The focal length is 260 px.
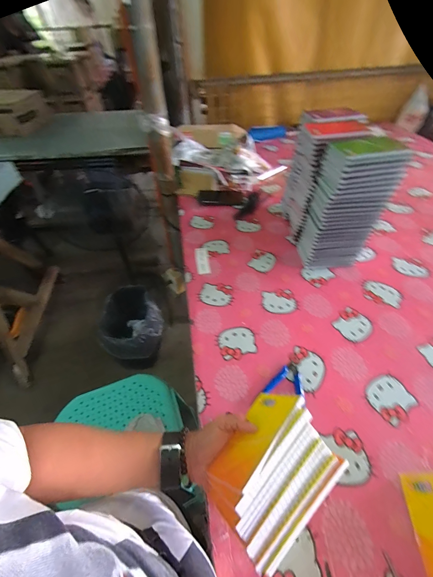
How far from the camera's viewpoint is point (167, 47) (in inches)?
41.80

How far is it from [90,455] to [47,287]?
4.828ft

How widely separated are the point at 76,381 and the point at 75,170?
138.8 centimetres

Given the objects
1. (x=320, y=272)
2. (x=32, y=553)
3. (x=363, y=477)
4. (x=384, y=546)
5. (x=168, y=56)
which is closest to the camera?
(x=32, y=553)

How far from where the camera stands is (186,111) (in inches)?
49.36

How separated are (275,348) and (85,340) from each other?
4.457ft

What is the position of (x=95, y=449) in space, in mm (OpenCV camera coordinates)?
(-145, 194, 308)

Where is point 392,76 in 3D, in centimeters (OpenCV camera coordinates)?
(91.2, -110.1, 132.4)

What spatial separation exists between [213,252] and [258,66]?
3.389ft

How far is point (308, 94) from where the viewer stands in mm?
1323

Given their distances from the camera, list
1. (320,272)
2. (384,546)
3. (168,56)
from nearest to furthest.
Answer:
1. (384,546)
2. (320,272)
3. (168,56)

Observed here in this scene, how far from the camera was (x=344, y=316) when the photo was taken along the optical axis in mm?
578

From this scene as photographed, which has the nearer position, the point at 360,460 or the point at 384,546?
the point at 384,546

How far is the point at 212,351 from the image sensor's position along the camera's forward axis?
1.755 feet

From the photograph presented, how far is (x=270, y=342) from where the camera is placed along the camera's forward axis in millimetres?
543

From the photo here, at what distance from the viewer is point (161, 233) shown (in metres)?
1.709

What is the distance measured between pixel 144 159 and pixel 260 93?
31.16 inches

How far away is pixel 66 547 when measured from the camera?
6.12 inches

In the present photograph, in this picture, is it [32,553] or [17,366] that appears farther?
[17,366]

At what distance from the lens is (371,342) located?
531 mm

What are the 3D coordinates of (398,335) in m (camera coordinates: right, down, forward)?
(0.383, 0.098, 0.538)

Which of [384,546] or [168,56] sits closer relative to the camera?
[384,546]

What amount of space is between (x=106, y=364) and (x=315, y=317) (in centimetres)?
132.3
